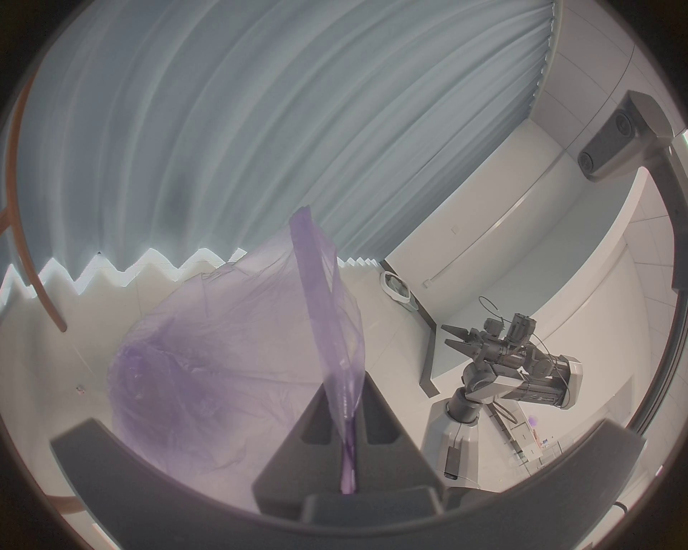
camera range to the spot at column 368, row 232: 55 inches.
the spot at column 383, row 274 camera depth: 82 inches.
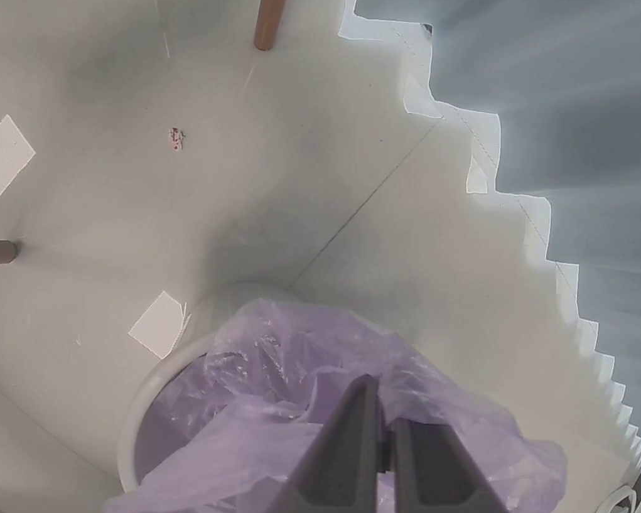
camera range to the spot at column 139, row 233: 15 inches.
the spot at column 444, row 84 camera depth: 16 inches.
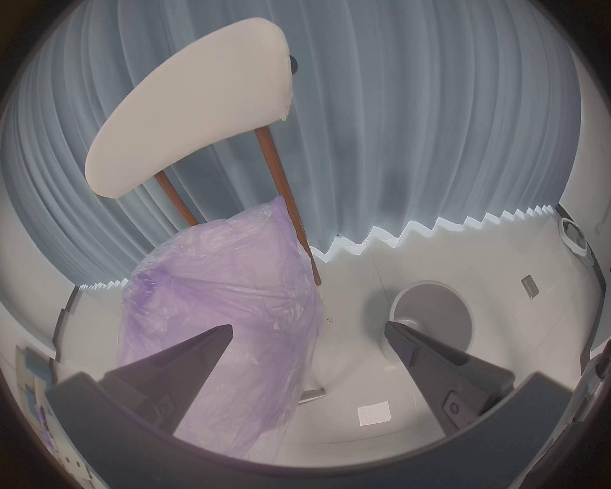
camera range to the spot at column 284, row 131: 17 inches.
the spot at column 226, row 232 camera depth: 11 inches.
